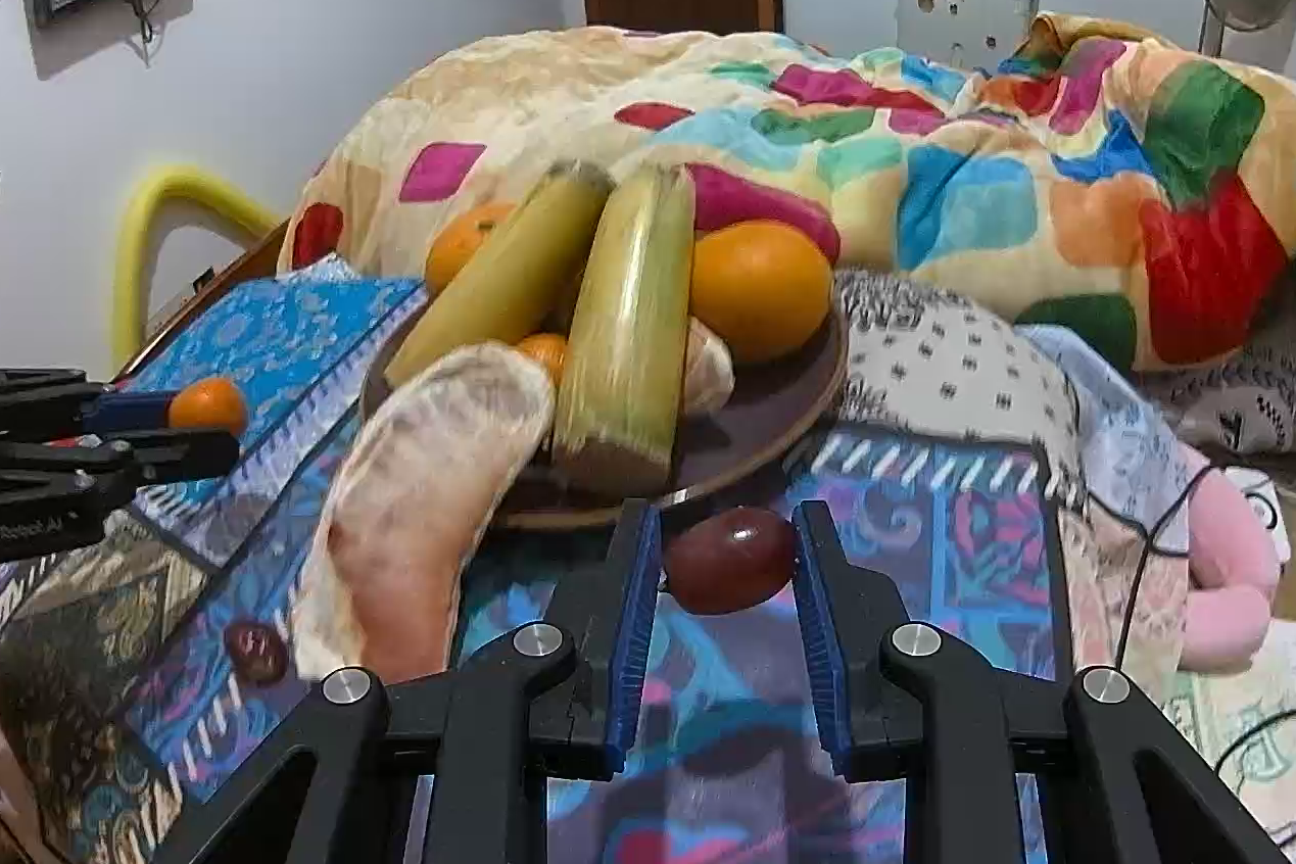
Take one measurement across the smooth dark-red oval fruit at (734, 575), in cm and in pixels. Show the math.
Actual size ≈ 1.8 cm
Edge pixels: (716, 515), (745, 609)
Apparent size = √((745 - 716)² + (609 - 515)²) = 98 px
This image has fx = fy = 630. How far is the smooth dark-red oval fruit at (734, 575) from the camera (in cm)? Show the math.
Depth = focal length · actual size / apparent size = 630 · 1.8 / 98 = 11.6 cm
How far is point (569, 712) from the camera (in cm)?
6.4
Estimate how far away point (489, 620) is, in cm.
16.6
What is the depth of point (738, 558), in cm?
10.8
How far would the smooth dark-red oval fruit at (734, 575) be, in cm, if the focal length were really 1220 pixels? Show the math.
Depth = focal length · actual size / apparent size = 1220 · 1.8 / 98 = 22.4 cm
